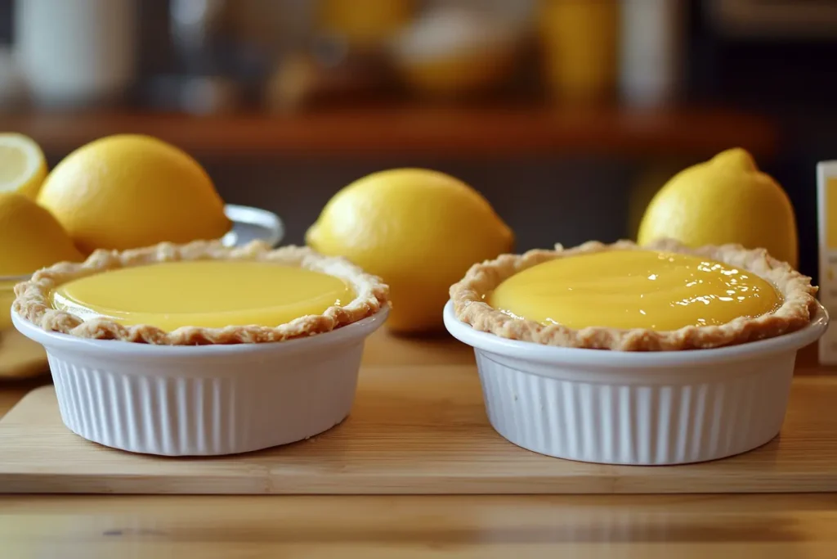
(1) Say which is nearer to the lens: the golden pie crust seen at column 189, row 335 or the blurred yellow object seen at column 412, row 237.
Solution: the golden pie crust
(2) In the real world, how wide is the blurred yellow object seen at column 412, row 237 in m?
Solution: approx. 0.075 m
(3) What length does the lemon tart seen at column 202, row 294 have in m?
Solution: approx. 0.124 m
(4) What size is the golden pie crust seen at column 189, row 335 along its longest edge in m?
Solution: approx. 0.123 m
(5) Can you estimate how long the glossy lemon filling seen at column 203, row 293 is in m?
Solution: approx. 0.101 m
